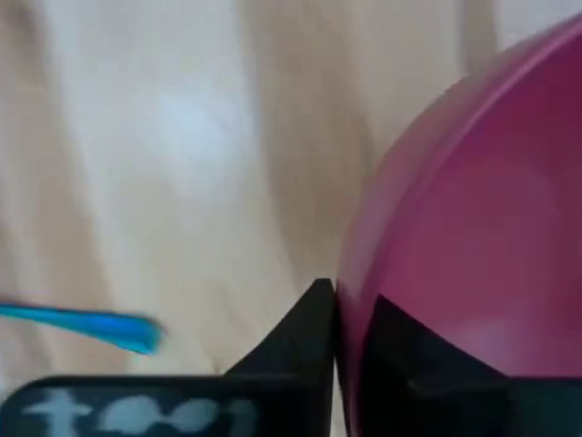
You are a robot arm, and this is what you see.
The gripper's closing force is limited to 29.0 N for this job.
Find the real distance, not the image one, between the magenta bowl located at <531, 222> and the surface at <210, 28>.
Roughly 15.1 cm
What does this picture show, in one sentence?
A close-up from a gripper camera shows dark gripper jaws at the rim of a pink bowl, with the tip of a blue object nearby on a pale wood-look surface.
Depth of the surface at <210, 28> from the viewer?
Roughly 18.3 cm
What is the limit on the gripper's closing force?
The gripper's closing force is limited to 29.0 N.
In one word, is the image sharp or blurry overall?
Blurry
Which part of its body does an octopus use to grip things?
An octopus grips things with the suckers on its arms.
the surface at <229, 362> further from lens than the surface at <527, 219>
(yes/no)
Yes
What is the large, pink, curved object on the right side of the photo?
A bowl
